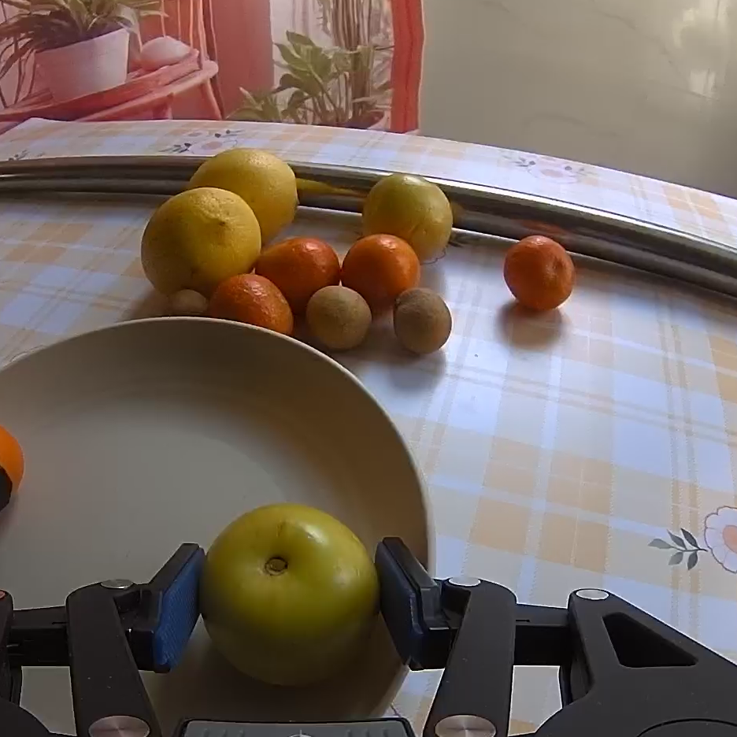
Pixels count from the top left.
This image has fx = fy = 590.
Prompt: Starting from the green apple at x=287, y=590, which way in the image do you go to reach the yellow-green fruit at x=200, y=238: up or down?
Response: Up.

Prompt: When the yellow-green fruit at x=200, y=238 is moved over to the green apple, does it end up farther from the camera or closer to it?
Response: Closer.

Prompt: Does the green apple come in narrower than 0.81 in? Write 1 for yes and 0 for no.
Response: 0

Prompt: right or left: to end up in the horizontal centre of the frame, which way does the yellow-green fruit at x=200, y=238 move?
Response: Right.

